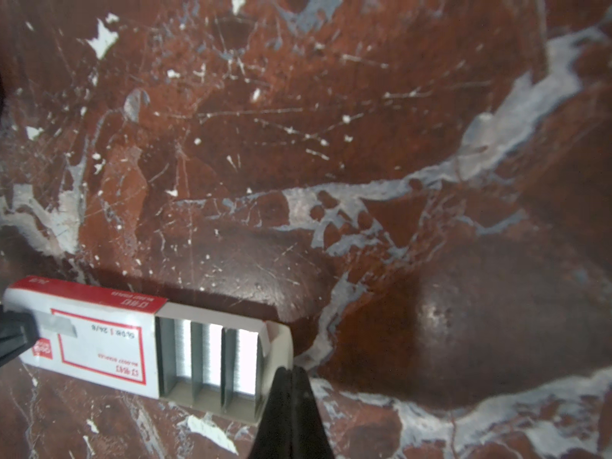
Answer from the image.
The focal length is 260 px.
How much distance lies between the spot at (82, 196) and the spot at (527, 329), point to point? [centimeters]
About 16.9 cm, straight-line.
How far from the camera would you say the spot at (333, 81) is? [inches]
Its depth is about 3.1 in.
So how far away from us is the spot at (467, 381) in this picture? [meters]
0.092 m.
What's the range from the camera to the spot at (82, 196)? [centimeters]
About 10.2 cm.
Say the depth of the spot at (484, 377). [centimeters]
Its depth is about 9.1 cm.
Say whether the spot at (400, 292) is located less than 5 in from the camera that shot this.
yes
